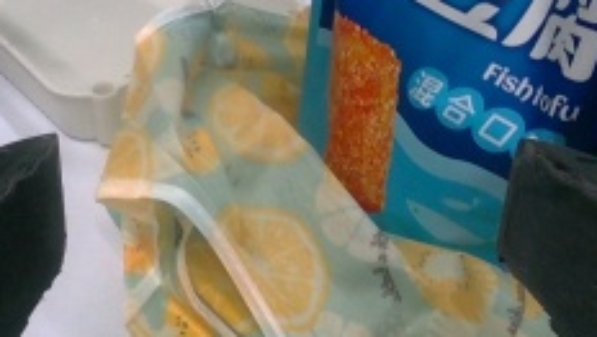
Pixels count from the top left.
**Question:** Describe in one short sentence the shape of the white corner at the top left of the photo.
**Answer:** It is a rounded corner with a raised edge.

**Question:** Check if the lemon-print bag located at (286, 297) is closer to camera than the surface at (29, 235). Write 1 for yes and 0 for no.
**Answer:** 0

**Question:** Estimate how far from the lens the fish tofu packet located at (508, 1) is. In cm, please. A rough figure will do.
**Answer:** 19 centimetres

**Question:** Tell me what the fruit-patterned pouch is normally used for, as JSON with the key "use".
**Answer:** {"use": "holding and carrying small items"}

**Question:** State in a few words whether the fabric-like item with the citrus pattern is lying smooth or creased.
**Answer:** Creased and folded

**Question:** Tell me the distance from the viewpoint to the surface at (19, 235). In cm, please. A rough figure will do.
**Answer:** 7 centimetres

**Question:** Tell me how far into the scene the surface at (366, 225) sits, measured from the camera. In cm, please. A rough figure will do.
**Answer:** 21 centimetres

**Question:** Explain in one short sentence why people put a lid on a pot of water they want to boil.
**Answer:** A lid traps heat, so the water boils faster.

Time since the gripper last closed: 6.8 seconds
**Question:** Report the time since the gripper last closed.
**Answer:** 6.8 seconds

